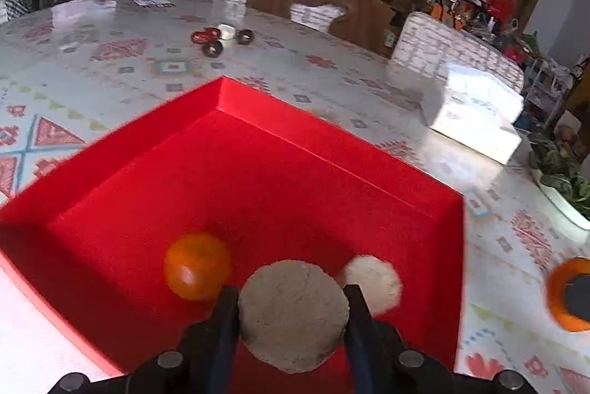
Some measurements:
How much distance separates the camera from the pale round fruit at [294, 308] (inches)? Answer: About 4.0in
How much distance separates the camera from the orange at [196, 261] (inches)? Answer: About 5.8in
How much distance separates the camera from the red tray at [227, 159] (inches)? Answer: About 9.8in
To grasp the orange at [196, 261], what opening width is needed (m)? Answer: About 0.031m
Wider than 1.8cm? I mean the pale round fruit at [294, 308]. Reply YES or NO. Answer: YES
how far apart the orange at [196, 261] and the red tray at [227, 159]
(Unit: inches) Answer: About 4.6in
